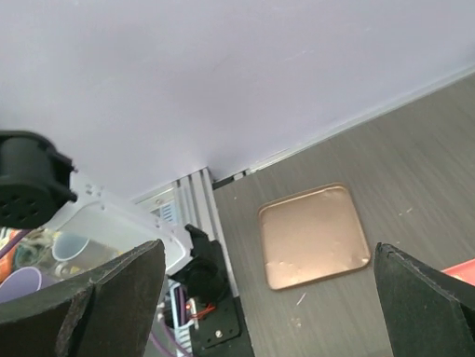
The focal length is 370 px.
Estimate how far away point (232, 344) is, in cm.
59.2
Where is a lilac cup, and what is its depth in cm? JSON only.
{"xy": [26, 281], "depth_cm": 59.2}
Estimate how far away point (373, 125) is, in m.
0.77
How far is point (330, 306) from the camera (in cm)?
58.1
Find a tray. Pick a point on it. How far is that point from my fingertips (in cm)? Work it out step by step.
Where the fingertips would meet: pixel (266, 250), depth ~ 14.9 cm
Tray: pixel (312, 232), depth ~ 66.7 cm
Forward = object depth - fingertip depth = 66.7 - 14.9 = 51.8 cm
Right of the fingertips ~ 7.4 cm
Down from the fingertips ~ 3.0 cm
Distance = sqrt(forward**2 + right**2 + down**2) = sqrt(51.8**2 + 7.4**2 + 3.0**2) = 52.4 cm
